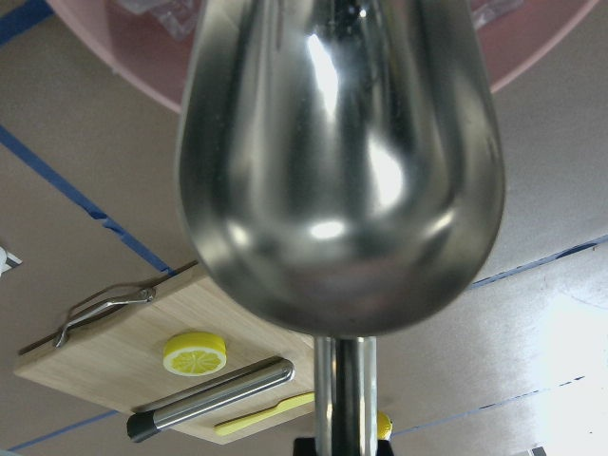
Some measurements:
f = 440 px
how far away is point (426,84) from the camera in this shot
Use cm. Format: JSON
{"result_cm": 10.1}
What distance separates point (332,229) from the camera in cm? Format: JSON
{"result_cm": 9.9}
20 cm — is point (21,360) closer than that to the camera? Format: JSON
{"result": false}
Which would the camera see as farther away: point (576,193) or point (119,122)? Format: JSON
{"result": "point (576,193)"}
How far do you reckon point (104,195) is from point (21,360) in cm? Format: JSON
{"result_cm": 23.2}
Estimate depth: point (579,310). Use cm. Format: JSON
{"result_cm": 53.6}
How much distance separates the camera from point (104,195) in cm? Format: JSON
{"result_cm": 30.2}
